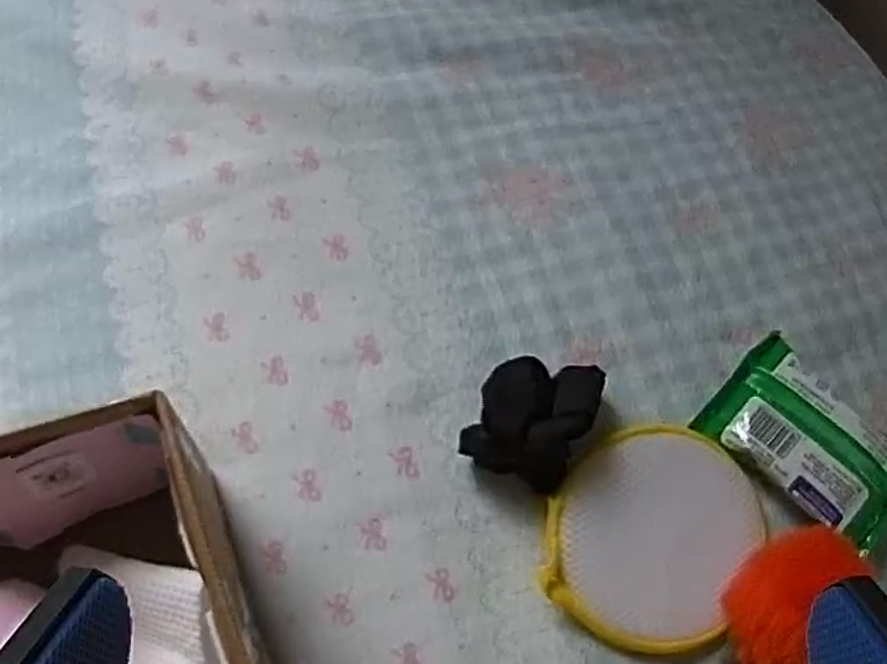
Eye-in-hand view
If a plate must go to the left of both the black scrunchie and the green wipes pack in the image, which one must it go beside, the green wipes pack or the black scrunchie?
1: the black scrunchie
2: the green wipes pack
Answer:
1
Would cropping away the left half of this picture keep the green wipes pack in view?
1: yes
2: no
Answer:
1
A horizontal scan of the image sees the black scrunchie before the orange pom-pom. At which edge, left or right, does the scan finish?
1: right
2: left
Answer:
1
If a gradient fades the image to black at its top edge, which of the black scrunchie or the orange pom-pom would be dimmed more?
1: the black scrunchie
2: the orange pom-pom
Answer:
1
